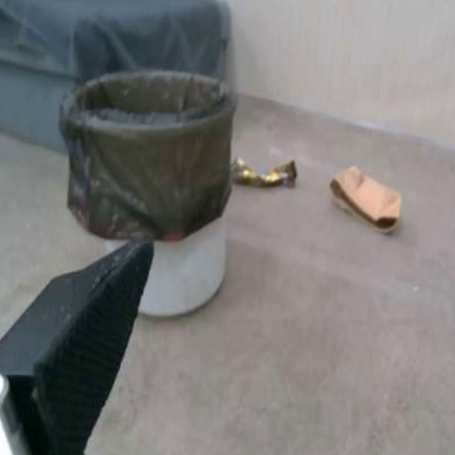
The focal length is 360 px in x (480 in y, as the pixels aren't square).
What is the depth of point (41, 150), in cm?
100.4
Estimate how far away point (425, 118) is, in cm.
140.6
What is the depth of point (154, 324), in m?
0.553
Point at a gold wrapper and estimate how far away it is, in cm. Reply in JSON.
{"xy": [285, 175], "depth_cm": 101.5}
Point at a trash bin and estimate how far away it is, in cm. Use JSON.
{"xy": [147, 134], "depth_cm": 41.1}
